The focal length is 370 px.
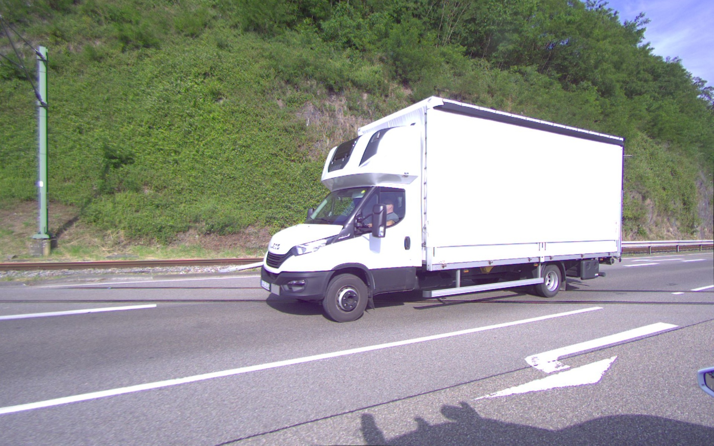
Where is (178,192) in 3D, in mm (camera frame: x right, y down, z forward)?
(-9264, -1625, 18730)

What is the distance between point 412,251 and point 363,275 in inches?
41.7

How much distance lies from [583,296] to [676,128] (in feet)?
194

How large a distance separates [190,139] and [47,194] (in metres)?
7.44

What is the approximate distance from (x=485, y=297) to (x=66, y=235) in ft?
54.6

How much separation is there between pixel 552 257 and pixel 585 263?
203cm

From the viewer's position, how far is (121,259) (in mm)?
14203

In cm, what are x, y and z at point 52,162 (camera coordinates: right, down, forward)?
(-1543, -305, 1841)

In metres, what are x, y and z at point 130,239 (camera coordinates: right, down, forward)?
(-9.92, 0.56, 15.83)

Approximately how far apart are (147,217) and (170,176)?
3.42 m

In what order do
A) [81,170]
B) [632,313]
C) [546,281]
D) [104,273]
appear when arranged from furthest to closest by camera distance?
[81,170], [104,273], [546,281], [632,313]

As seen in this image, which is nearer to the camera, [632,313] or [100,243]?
[632,313]

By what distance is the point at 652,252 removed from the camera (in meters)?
20.3

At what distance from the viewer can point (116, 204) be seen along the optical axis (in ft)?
56.0

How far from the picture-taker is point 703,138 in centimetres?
5736

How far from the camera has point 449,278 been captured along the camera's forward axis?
23.0 ft

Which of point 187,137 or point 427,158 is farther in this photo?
point 187,137

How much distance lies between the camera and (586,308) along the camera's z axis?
276 inches

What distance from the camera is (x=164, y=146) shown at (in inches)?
833

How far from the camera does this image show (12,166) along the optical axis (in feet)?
58.5

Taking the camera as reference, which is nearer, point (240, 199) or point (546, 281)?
point (546, 281)

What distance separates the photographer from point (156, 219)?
16692 millimetres

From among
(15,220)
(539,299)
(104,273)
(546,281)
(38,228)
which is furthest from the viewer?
(15,220)
